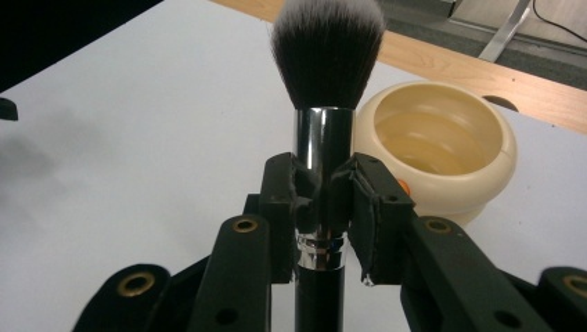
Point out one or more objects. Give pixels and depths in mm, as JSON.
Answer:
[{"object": "makeup brush", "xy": [326, 148], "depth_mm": 82}, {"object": "bowl", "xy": [443, 157], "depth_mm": 256}]

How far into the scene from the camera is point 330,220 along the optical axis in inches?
3.29

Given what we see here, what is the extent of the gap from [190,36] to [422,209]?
42.1cm

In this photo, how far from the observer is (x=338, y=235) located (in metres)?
0.085

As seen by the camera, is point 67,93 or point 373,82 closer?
point 373,82

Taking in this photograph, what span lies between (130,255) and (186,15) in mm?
392

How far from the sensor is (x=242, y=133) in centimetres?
33.5

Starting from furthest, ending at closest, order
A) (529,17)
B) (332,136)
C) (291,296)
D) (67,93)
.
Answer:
(529,17), (67,93), (291,296), (332,136)

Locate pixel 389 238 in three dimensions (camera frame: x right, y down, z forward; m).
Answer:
(0.023, 0.017, 0.071)

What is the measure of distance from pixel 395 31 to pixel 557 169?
137.3cm

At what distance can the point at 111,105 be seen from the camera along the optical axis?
14.95 inches

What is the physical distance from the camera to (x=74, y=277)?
0.853ft

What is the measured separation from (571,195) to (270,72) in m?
0.334

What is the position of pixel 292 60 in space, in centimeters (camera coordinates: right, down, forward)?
(0.0, -2.9, 8.0)

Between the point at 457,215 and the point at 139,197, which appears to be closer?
the point at 457,215

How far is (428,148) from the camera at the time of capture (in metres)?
0.254

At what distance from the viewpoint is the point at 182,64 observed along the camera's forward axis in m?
0.415

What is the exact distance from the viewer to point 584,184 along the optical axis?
0.862 feet
